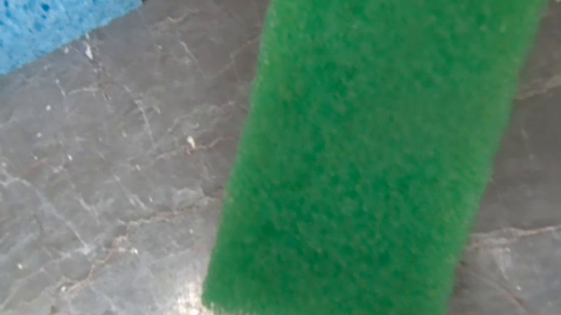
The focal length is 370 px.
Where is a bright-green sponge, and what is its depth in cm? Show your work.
Pixel: (383, 119)
Edges: (254, 80), (493, 159)
Apparent size = sqrt((493 - 254)^2 + (159 - 80)^2) = 252 px
True size ≈ 6.7 cm
Distance from the camera = focal length * true size / apparent size = 370 * 6.7 / 252 = 9.8 cm
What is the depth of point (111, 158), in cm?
12.6
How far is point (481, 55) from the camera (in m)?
0.095
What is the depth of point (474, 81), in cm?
9.6
